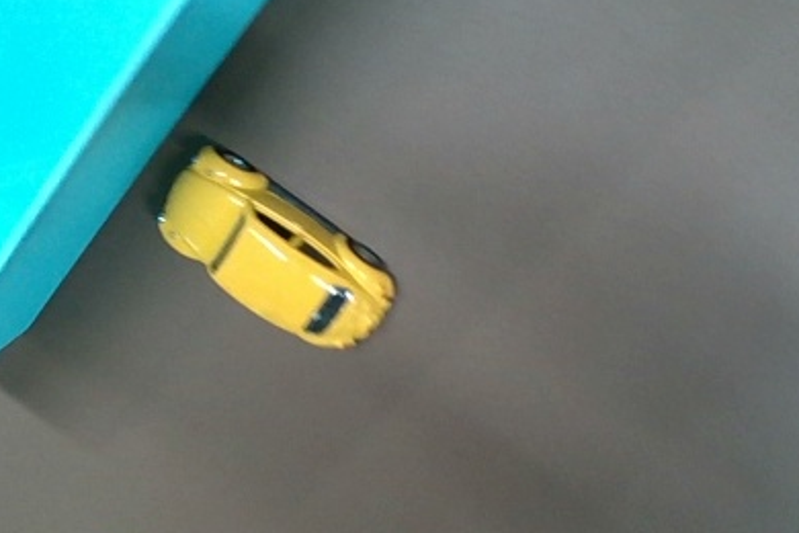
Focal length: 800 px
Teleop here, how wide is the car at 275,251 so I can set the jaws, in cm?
5 centimeters

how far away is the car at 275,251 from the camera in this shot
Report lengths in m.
0.33 meters

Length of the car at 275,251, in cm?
11 centimeters

